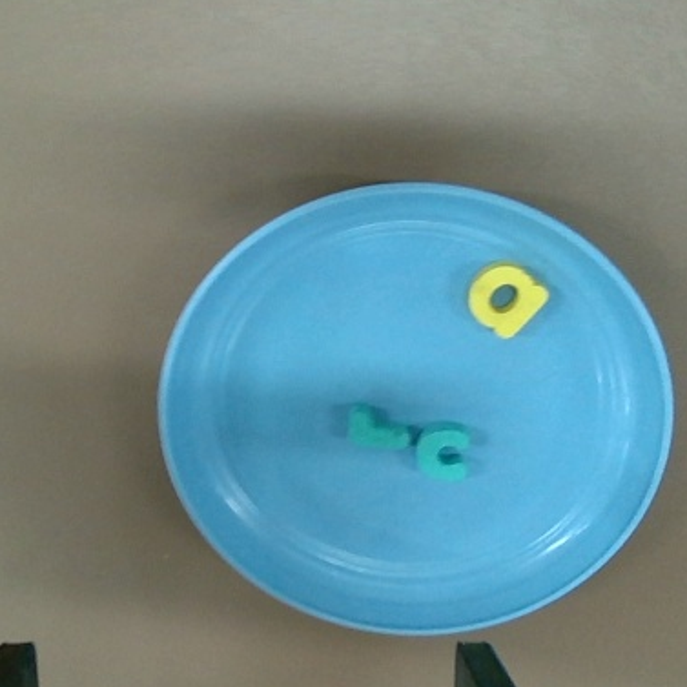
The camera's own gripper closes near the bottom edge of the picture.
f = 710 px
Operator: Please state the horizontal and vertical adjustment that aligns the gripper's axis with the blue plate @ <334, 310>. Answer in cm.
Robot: right 2.6cm, then up 8.3cm
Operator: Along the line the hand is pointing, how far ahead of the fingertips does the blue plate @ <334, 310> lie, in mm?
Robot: 122mm
